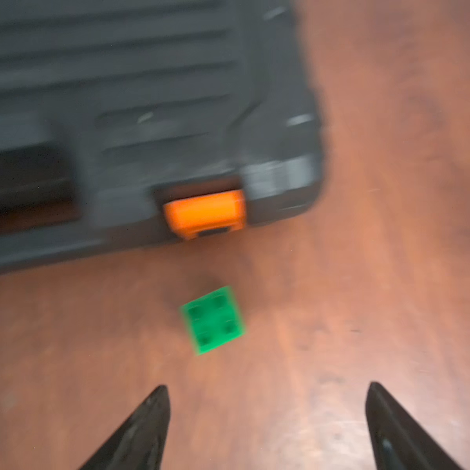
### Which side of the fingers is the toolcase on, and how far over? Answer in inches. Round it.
Left: 3 inches.

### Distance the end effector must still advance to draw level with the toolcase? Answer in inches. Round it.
About 3 inches.

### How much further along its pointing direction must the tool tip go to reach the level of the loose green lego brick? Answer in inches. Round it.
About 3 inches.

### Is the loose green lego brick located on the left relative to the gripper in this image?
Yep.

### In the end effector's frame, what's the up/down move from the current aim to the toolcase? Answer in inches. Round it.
Up: 3 inches.

